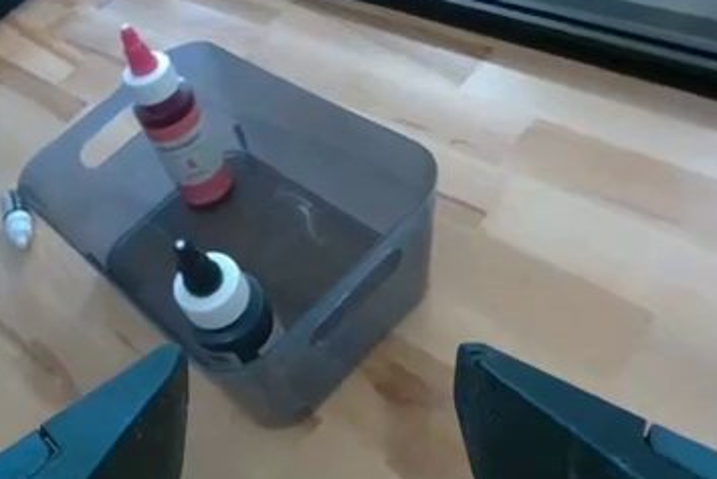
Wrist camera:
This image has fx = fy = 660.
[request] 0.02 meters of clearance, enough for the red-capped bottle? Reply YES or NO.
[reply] NO
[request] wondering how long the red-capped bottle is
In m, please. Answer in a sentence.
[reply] The span of the red-capped bottle along its longest direction is 0.114 meters.
